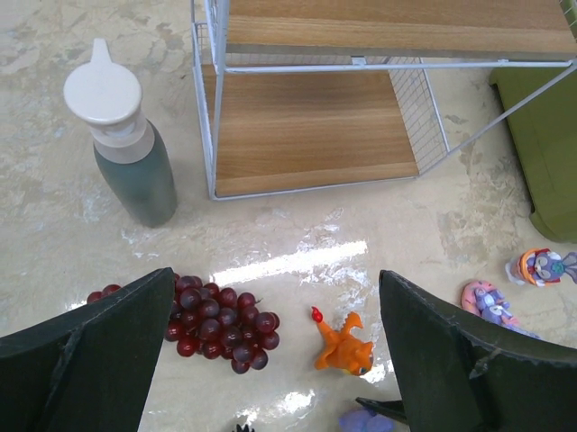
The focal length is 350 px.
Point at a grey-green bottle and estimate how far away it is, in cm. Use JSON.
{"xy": [103, 92], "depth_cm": 23.1}
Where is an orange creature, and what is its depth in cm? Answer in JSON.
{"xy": [345, 353], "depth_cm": 38.2}
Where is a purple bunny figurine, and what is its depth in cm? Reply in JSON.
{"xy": [361, 416], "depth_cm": 36.4}
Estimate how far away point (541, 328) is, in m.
0.503
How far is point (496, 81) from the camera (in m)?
0.595
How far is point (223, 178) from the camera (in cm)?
43.6
